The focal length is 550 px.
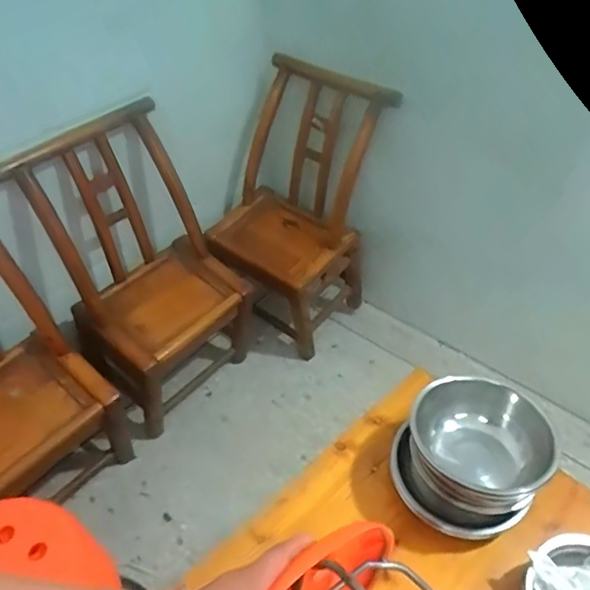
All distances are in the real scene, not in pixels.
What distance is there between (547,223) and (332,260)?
668mm

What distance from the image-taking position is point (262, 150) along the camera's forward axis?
1.53 meters

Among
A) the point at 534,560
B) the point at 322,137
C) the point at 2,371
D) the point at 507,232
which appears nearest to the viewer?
the point at 534,560

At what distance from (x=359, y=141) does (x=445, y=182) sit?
452 millimetres

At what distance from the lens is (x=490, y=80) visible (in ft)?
4.82

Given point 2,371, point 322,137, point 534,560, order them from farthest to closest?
point 322,137, point 2,371, point 534,560

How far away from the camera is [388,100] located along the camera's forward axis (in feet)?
4.25

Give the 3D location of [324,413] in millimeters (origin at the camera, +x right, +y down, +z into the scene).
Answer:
(88, 359, 1648)

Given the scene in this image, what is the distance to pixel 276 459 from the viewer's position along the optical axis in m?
1.55

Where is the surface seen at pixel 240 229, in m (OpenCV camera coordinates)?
(-0.156, -0.189, 1.569)

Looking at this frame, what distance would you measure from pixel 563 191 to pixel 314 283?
752 millimetres

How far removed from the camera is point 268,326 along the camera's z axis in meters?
1.61

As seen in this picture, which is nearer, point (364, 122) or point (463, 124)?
point (364, 122)

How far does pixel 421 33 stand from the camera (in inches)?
53.38

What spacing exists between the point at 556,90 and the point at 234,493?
139.6 centimetres

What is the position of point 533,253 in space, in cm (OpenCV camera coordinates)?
(71.7, -12.5, 164.2)

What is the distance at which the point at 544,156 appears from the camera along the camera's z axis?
59.72 inches

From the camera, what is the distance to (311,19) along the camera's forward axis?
1.36 m

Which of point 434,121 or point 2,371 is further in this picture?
point 434,121

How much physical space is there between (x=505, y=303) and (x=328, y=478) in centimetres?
107.8

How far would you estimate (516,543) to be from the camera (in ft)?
2.43

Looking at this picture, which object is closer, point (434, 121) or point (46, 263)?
point (46, 263)

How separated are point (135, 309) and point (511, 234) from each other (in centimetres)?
110.3
